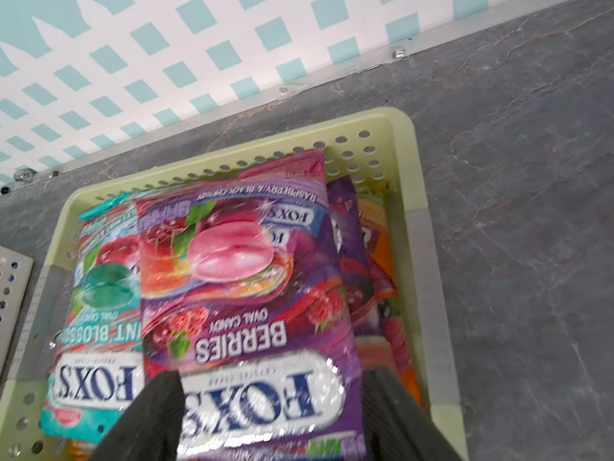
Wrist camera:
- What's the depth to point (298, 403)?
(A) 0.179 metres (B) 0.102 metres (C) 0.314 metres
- A
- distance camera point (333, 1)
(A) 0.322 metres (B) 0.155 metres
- A
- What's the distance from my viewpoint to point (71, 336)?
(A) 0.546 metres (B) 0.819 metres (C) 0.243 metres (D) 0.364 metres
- C
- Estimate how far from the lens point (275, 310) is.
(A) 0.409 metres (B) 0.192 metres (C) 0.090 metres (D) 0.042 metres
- B
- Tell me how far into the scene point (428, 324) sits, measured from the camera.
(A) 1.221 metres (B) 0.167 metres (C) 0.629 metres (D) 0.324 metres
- B
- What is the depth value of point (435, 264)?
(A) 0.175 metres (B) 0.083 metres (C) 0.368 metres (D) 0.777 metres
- A
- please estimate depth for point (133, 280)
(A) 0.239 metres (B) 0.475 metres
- A
